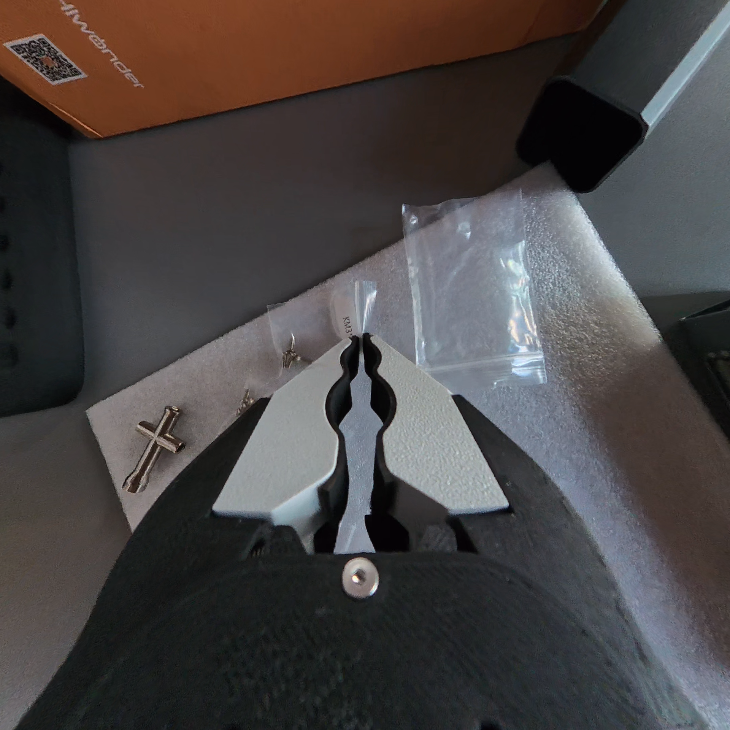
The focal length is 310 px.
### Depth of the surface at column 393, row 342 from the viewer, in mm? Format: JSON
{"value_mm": 156}

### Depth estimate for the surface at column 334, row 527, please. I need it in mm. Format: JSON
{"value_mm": 151}

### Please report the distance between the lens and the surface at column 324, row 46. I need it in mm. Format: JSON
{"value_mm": 149}

